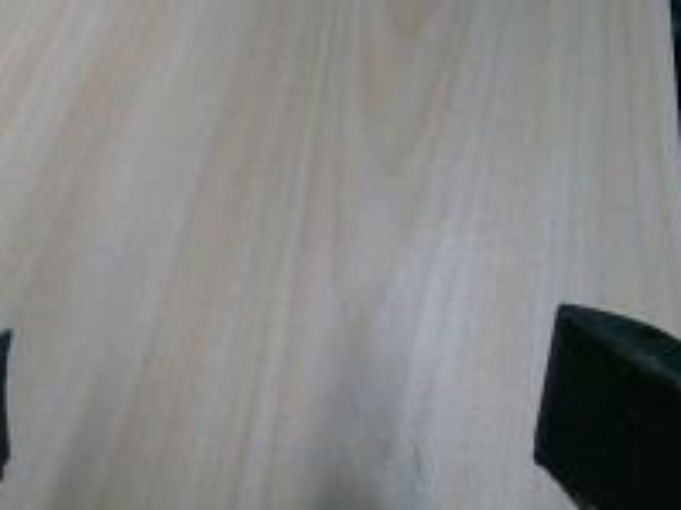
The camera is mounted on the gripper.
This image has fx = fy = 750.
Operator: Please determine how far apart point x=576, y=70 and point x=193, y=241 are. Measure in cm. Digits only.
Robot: 10.9
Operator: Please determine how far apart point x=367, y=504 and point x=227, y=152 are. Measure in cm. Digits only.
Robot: 7.6
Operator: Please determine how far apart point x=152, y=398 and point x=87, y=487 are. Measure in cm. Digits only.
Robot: 1.9
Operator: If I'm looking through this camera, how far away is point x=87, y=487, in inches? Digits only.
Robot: 4.5
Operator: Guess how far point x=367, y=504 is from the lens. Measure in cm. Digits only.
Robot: 12.8
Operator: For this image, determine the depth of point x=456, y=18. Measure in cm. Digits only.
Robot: 19.5
